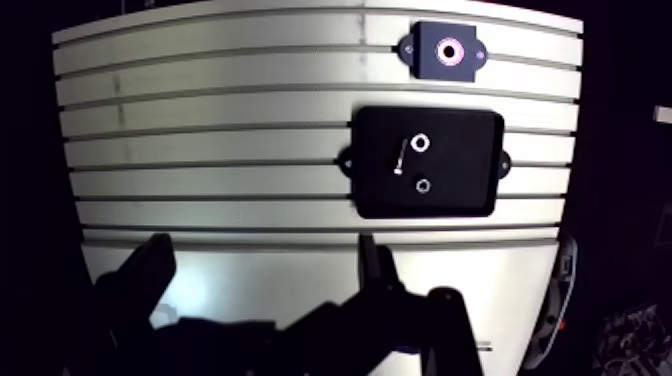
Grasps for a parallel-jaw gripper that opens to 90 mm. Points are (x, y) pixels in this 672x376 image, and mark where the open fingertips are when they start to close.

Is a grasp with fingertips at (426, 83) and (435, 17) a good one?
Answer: Yes

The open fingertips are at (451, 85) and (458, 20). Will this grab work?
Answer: Yes

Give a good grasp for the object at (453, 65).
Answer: [[444, 85], [445, 18]]

